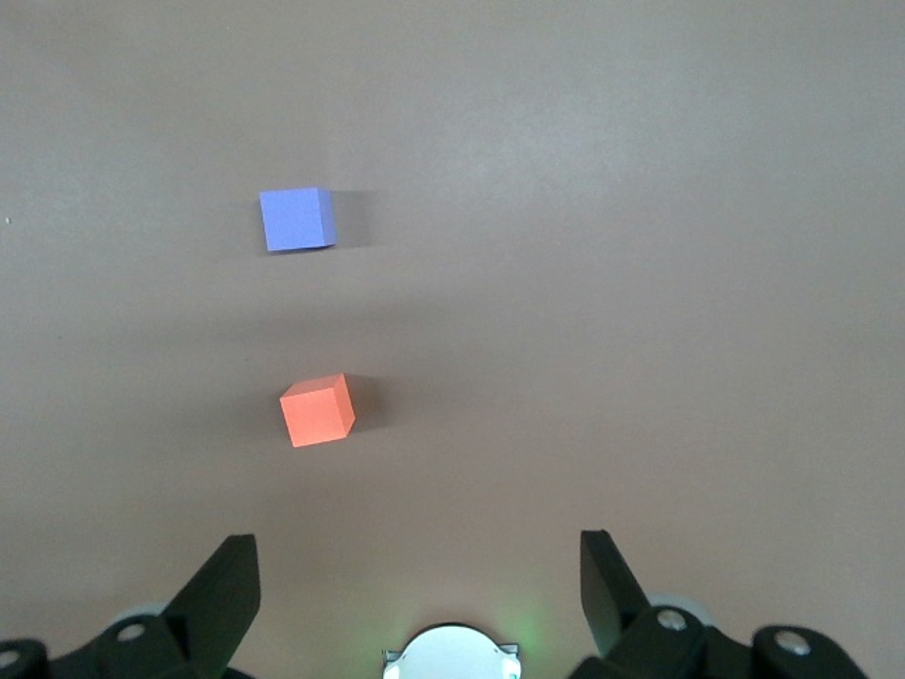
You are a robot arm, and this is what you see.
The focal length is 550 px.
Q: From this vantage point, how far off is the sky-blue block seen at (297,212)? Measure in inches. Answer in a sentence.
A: The sky-blue block seen at (297,212) appears at a camera distance of 22.0 in.
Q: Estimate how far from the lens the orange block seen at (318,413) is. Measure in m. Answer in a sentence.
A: The range from the camera to the orange block seen at (318,413) is 0.608 m.
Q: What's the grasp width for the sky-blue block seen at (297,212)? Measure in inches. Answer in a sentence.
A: The estimated width of the sky-blue block seen at (297,212) is 2.8 in.
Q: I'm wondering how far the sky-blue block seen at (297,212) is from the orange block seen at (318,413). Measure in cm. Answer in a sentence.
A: The orange block seen at (318,413) and the sky-blue block seen at (297,212) are 21.8 cm apart.
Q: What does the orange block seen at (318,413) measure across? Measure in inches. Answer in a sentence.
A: To fit around the orange block seen at (318,413), the fingers should spread 2.9 in.
